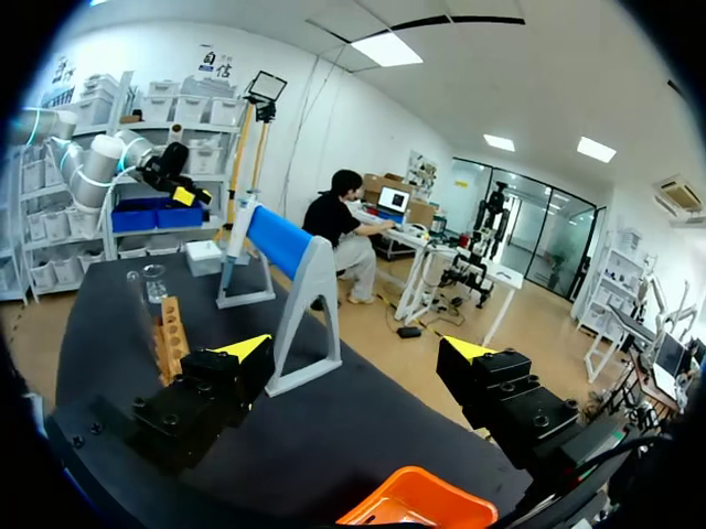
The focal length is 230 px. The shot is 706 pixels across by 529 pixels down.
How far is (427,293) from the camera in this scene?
230.4cm

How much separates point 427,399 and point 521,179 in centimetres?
528.3

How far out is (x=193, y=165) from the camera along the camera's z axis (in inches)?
54.95

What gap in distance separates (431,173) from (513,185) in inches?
80.42

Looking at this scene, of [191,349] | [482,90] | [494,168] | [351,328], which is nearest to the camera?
[191,349]

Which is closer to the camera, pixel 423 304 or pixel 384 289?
pixel 423 304

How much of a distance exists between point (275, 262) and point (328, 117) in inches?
115.32

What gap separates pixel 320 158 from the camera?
282.1 centimetres

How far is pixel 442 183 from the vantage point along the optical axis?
533.6 centimetres

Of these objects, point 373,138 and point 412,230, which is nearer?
point 412,230

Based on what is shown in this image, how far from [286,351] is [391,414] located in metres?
0.22

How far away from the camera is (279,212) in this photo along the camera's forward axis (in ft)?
8.91

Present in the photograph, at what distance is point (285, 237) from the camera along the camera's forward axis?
1.107 ft

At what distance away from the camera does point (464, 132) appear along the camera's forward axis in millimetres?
3803

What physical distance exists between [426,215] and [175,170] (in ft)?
12.01

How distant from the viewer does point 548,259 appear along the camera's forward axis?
12.898 feet

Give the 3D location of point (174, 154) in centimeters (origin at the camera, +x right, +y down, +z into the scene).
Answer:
(-39.2, -22.0, 34.8)

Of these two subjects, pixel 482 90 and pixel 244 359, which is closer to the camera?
pixel 244 359

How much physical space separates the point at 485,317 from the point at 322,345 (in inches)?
98.70

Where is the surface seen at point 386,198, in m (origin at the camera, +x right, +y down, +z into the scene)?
(0.300, -0.608, 2.359)

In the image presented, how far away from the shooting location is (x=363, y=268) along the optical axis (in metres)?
2.03

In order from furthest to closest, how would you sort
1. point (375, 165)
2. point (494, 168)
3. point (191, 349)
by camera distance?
point (494, 168) > point (375, 165) > point (191, 349)

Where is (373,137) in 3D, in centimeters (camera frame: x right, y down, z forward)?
(24.4, -187.5, 329.0)
